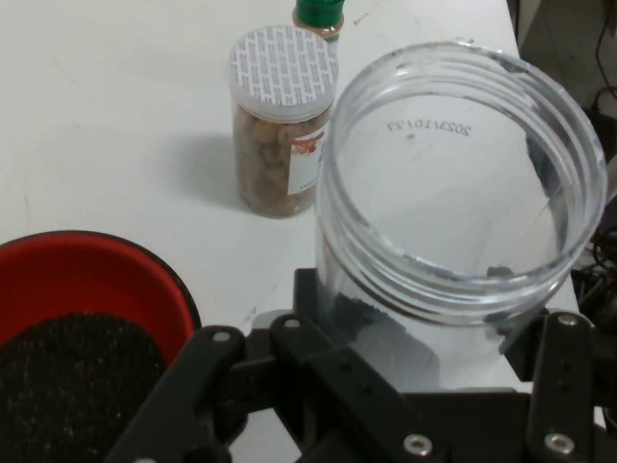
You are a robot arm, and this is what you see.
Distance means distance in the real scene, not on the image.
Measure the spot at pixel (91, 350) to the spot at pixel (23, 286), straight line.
About 5.4 centimetres apart.
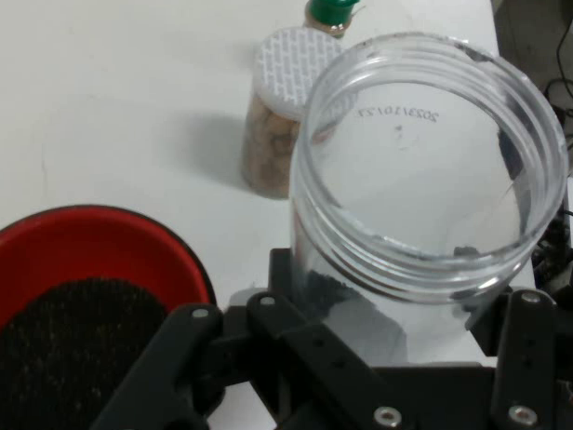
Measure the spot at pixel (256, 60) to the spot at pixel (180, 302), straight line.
About 16.2 centimetres apart.
